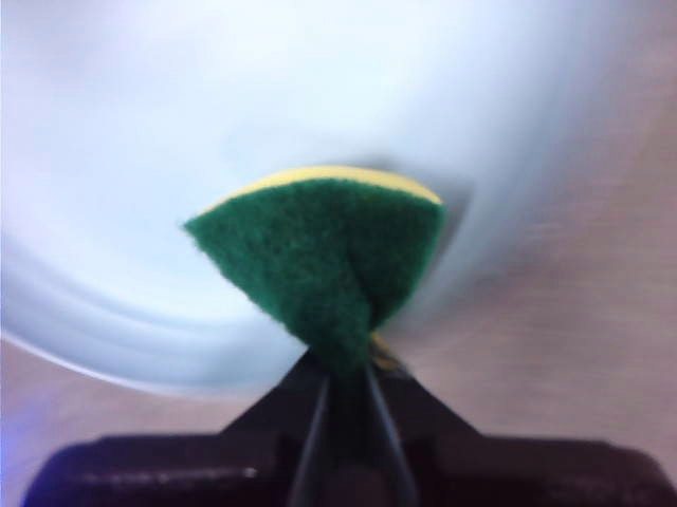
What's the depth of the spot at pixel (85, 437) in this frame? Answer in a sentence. Its depth is about 24.4 centimetres.
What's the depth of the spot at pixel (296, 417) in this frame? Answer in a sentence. Its depth is about 8.6 centimetres.
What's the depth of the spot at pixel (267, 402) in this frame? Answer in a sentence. Its depth is about 9.0 centimetres.
